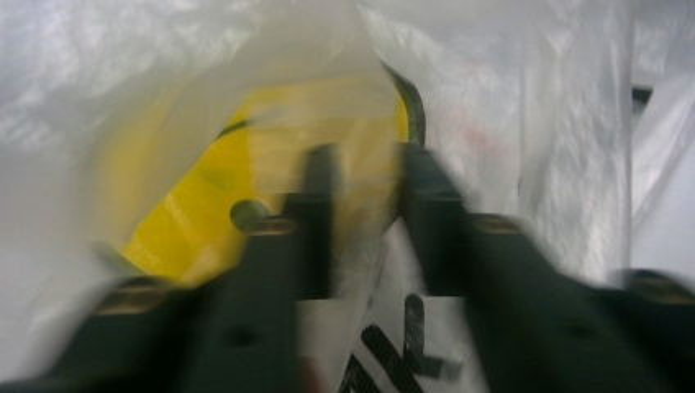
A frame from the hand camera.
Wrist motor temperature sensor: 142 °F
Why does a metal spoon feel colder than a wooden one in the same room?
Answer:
Metal conducts heat away from your hand faster than wood does, so it feels colder.
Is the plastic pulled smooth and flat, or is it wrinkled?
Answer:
The plastic is wrinkled, with visible creases and folds.
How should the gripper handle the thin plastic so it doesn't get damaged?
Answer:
Grip it gently and lift it slowly, since thin plastic can tear or slip.
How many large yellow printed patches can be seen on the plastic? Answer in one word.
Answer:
One
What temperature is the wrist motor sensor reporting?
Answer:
The wrist motor sensor is reporting 142 °F.
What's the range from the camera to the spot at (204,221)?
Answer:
Approximately 121mm
